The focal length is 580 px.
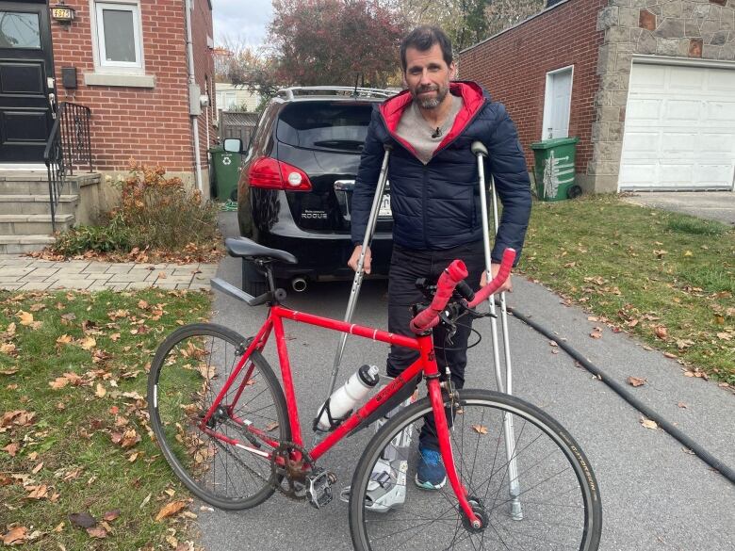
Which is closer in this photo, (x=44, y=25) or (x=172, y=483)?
(x=172, y=483)

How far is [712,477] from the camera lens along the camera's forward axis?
116 inches

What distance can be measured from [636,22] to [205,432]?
11476mm

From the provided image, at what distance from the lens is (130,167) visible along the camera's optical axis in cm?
803

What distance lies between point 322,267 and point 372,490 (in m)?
2.51

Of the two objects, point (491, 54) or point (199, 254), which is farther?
point (491, 54)

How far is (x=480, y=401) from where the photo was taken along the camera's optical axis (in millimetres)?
2006

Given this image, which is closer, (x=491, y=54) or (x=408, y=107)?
(x=408, y=107)

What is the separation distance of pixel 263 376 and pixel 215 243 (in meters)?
5.60

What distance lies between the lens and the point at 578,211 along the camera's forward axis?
10148 mm

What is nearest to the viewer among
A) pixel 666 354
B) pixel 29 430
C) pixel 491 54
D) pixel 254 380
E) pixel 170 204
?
pixel 254 380

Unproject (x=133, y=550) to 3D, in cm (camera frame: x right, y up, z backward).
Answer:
(-94, -110, -234)

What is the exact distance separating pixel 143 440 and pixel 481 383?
7.04ft

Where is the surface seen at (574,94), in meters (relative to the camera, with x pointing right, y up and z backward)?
(4.33, 3.78, -12.21)

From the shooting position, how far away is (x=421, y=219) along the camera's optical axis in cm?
262

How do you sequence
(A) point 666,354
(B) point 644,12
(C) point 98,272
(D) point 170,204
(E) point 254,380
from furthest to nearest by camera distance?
(B) point 644,12
(D) point 170,204
(C) point 98,272
(A) point 666,354
(E) point 254,380

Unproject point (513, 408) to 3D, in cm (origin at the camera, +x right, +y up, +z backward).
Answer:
(49, -45, -197)

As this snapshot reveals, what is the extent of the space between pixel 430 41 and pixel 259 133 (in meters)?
3.38

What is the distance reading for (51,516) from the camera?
98.3 inches

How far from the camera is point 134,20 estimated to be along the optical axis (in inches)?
331

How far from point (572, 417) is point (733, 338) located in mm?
1987

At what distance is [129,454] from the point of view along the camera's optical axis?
2982mm

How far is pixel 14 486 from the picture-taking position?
105 inches
